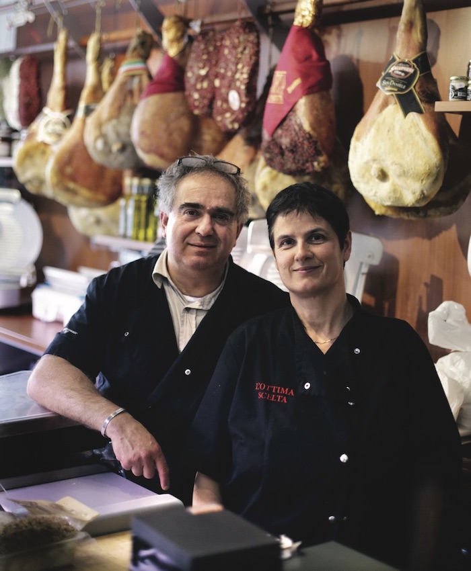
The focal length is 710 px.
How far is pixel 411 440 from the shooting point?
1434 mm

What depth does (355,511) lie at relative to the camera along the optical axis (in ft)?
4.53

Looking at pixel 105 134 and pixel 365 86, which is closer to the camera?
pixel 365 86

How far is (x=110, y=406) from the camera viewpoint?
1.68 metres

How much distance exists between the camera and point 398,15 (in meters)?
2.59

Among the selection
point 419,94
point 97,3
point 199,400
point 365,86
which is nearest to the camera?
point 199,400

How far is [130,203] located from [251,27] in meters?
1.17

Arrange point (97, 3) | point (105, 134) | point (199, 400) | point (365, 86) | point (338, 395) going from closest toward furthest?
point (338, 395)
point (199, 400)
point (365, 86)
point (105, 134)
point (97, 3)

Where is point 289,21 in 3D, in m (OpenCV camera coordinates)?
(0.22, -1.09, 2.93)

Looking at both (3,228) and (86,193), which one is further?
(3,228)

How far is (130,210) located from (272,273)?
1214 mm

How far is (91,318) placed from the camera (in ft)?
6.19

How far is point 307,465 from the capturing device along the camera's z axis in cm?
138

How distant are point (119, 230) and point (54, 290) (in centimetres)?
55

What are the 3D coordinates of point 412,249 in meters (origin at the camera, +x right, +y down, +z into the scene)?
(0.65, -0.13, 2.62)

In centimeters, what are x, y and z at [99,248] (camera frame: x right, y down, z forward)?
(-80, -22, 419)

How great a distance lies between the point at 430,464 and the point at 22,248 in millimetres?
3418

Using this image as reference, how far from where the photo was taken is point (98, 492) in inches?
54.8

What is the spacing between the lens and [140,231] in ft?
11.6

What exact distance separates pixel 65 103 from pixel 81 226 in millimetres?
675

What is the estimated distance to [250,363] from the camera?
1496 mm

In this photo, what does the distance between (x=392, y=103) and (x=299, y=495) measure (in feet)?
4.31
